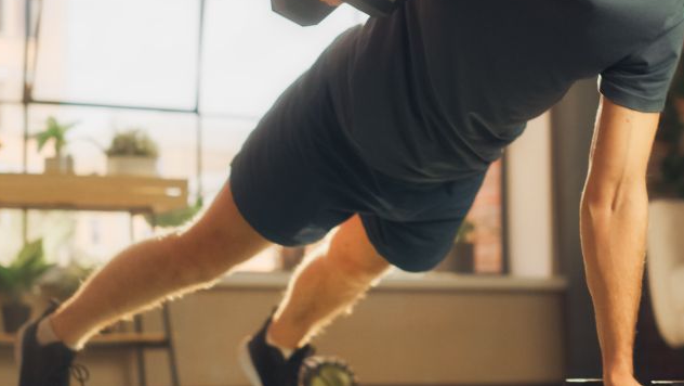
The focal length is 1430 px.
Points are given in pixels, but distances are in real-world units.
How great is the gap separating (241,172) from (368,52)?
1.10 ft

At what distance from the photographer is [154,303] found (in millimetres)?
2523

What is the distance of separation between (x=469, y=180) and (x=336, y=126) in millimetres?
275

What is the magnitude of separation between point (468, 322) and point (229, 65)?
1.36 meters

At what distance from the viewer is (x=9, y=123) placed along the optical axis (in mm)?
5241

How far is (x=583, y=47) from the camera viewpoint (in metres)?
1.96

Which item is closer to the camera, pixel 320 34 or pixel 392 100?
pixel 392 100

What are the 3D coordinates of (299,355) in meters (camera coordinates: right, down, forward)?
(-0.09, 0.33, 2.91)

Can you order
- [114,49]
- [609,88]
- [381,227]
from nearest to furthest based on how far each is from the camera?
1. [609,88]
2. [381,227]
3. [114,49]

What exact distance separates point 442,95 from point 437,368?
3.48 m

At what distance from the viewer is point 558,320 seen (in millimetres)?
5657

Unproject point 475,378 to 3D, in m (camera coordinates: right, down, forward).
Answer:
(0.52, 0.72, 5.52)

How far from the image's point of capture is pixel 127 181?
4746 millimetres

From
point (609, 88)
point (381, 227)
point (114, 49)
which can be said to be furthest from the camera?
point (114, 49)

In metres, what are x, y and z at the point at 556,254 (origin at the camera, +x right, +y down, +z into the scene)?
(0.86, 0.25, 5.67)

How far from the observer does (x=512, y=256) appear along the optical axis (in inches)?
234

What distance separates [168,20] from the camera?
5.51 m

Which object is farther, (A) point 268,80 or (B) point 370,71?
(A) point 268,80

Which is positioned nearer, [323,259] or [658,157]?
[323,259]

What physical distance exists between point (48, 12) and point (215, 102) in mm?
704

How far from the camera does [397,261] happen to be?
8.28 ft

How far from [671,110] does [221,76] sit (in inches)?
71.5

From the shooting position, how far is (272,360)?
2895 millimetres
